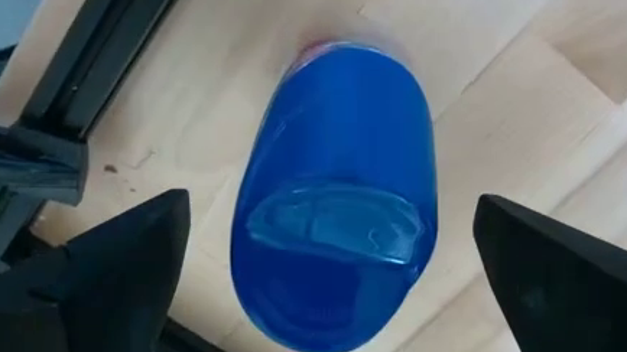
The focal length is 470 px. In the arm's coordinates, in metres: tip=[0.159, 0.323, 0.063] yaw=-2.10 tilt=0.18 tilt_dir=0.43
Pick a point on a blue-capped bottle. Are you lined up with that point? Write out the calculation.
Blue-capped bottle: at (334, 212)
Spot straight below the gripper: (335, 214)
Offset right in the image ≈ 0.001 m
Offset up in the image ≈ 0.011 m
Image right, in the arm's axes = (cos(yaw), sin(yaw)) = (cos(-2.10), sin(-2.10)) = (-0.505, -0.863)
Image up, in the arm's axes = (-sin(yaw), cos(yaw)) = (0.863, -0.505)
Move = offset right · image right + offset up · image up = 0.001 · (-0.505, -0.863) + 0.011 · (0.863, -0.505) = (0.009, -0.006) m
Goal = tip + move = (0.159, 0.323) + (0.009, -0.006) = (0.168, 0.317) m
Distance to move = √(0.009² + (-0.006)²) = 0.011 m
Lined up (within 0.02 m)? 0.011 < 0.02, so yes
